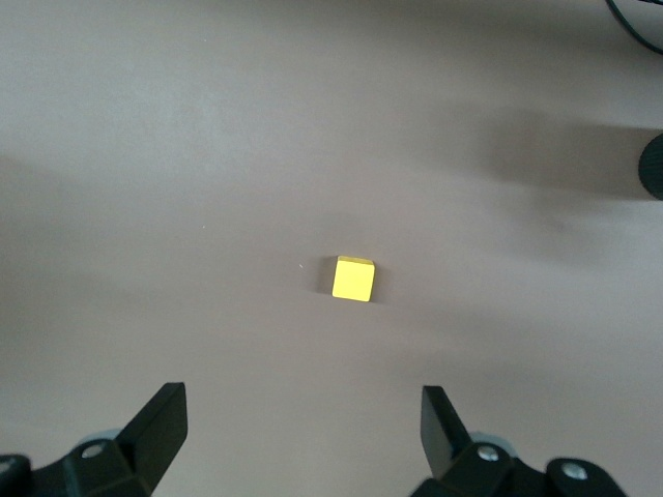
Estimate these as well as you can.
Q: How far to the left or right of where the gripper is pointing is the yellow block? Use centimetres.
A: 4.0 centimetres right
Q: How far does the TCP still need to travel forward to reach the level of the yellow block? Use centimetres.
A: 36.6 centimetres
